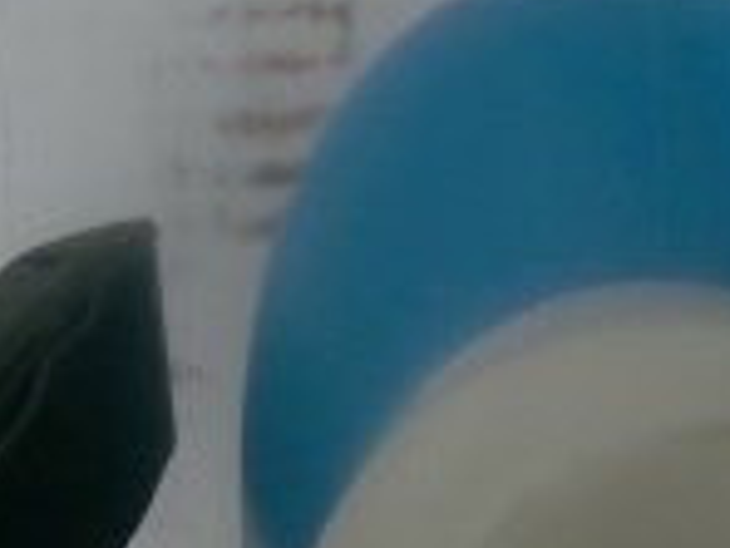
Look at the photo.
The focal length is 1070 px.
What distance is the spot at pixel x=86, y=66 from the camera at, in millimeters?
238 mm
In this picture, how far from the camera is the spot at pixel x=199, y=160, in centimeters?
23.7 cm
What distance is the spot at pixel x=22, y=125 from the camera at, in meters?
0.242 m
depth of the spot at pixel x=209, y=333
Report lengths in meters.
0.242 m
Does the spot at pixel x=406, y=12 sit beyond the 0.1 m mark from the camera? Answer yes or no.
yes
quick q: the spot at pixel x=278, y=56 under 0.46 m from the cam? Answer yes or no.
yes
